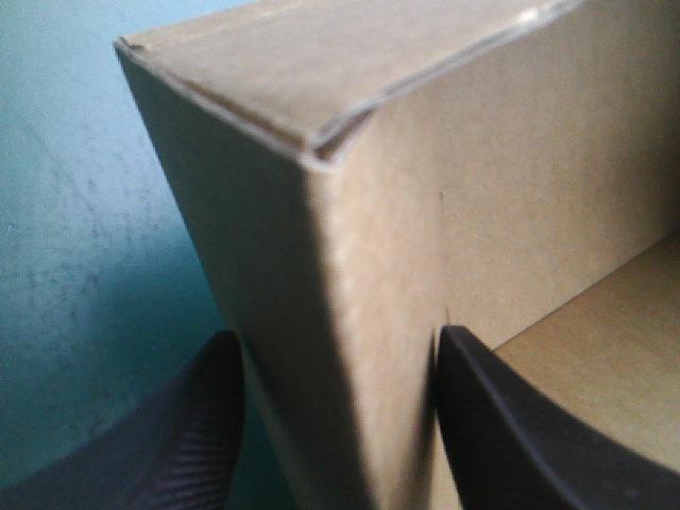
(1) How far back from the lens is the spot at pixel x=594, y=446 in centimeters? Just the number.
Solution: 7.2
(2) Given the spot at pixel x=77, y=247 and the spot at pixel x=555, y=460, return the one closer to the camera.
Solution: spot at pixel x=555, y=460
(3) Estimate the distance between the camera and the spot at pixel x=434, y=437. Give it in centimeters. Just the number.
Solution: 12.4
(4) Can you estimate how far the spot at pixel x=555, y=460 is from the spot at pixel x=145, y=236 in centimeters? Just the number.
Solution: 26.8
